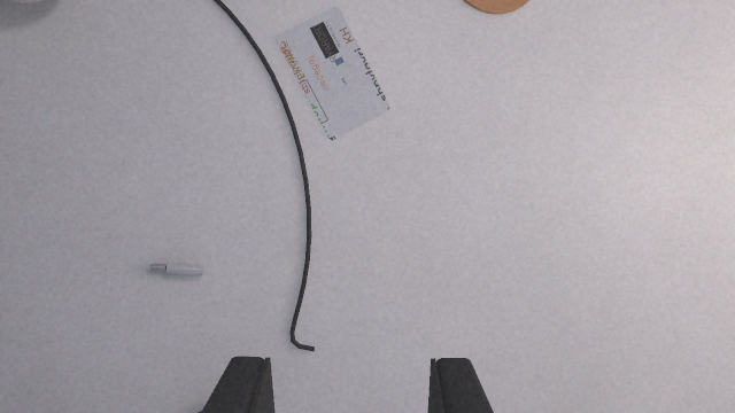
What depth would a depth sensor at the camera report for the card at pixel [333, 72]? Approx. 39.3cm.
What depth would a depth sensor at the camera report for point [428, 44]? Approx. 41.2cm.
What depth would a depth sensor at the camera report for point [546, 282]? Approx. 44.7cm.
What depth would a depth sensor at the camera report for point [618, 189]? Approx. 46.0cm.
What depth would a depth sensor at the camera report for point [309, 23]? Approx. 38.7cm.
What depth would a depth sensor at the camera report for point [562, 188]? Approx. 44.7cm.
